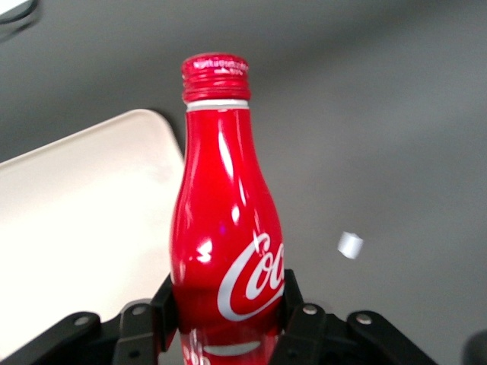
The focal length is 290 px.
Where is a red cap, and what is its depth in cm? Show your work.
Pixel: (214, 76)
Opposite edges: (182, 79), (248, 75)
Apparent size = √((248 - 182)² + (79 - 75)²) = 66 px
Physical size ≈ 2.6 cm
Distance from the camera = focal length × physical size / apparent size = 290 × 2.6 / 66 = 11.4 cm
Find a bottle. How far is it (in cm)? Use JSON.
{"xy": [226, 228], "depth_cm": 11.0}
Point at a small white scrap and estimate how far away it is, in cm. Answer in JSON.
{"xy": [350, 245], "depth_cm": 39.0}
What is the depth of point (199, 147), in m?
0.11
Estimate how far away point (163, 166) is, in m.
0.37
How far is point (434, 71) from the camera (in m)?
0.35
